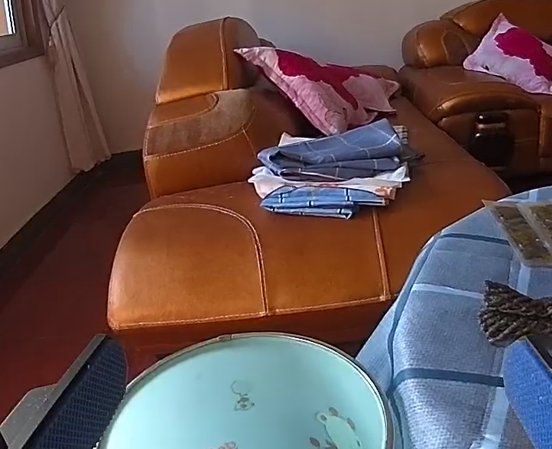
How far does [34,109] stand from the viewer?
2.097m

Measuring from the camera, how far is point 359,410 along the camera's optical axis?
33.2 cm

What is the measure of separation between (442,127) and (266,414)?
1.609 m

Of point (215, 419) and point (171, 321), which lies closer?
point (215, 419)

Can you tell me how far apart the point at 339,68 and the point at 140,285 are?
138.6cm

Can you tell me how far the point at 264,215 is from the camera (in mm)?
1041

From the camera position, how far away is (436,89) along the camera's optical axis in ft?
6.124

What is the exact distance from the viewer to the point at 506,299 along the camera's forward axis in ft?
1.018

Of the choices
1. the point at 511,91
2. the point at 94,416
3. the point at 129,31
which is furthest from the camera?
the point at 129,31

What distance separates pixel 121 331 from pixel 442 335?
770mm

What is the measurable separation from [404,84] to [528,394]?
7.708 feet

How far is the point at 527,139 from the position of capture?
5.723ft

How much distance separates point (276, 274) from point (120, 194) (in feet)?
5.622

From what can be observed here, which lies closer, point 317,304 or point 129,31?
point 317,304

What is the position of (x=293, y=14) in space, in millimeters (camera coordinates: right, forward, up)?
(81, 2413, 1153)

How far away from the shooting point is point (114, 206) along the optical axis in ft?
7.492

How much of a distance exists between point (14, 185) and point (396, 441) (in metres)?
2.086

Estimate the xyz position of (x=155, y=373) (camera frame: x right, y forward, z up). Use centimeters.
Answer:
(-9.7, 35.5, -11.8)

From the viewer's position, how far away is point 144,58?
2.503 meters

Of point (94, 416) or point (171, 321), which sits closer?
point (94, 416)

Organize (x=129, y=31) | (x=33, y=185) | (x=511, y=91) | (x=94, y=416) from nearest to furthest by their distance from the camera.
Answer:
1. (x=94, y=416)
2. (x=511, y=91)
3. (x=33, y=185)
4. (x=129, y=31)

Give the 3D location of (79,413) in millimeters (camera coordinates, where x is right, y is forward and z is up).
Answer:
(-44, 92, -41)

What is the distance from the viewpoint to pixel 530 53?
6.199 feet
